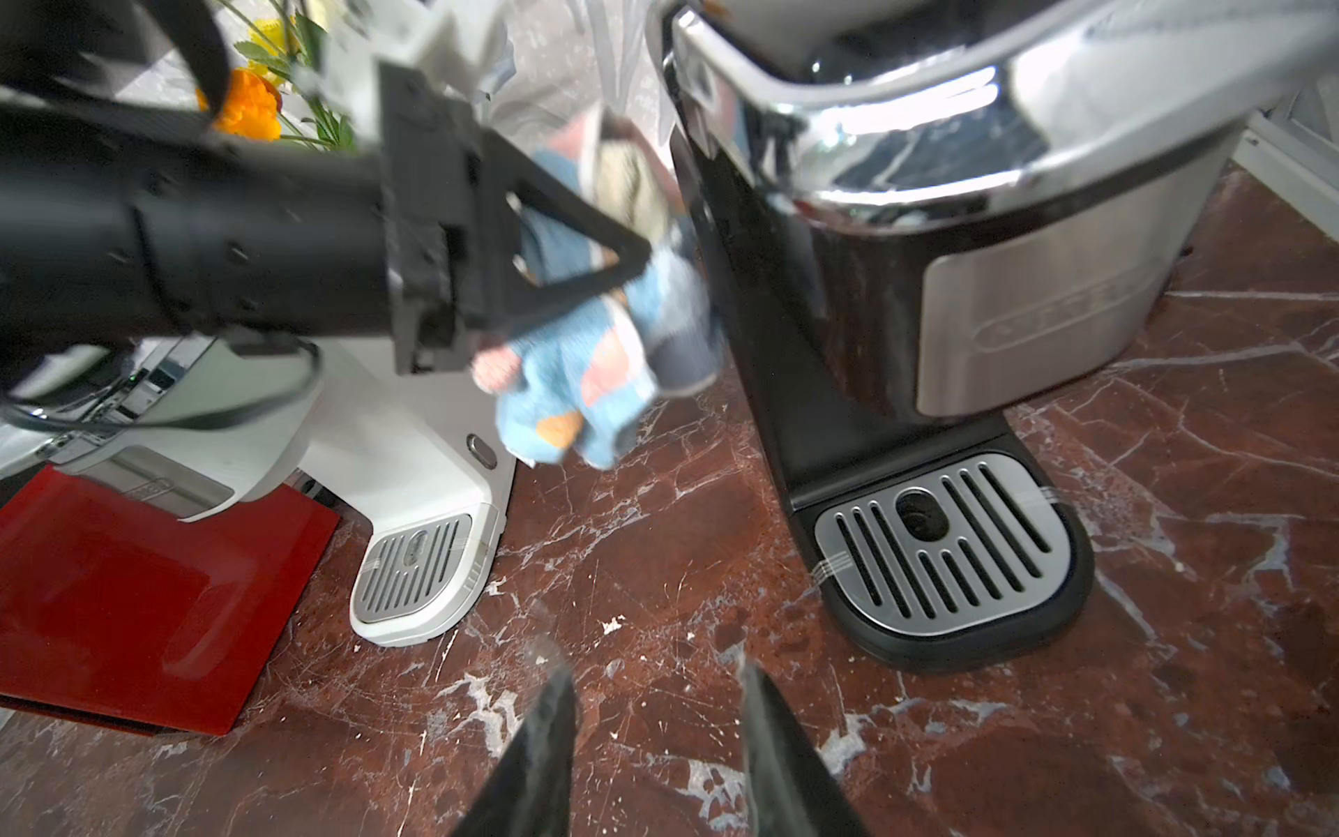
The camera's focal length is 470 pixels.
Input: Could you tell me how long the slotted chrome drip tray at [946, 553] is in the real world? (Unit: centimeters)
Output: about 10 cm
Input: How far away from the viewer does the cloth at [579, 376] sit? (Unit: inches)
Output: about 7 in
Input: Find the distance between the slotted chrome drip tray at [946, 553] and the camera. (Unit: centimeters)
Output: about 22 cm
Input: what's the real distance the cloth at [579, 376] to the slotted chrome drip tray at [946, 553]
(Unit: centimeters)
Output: about 19 cm
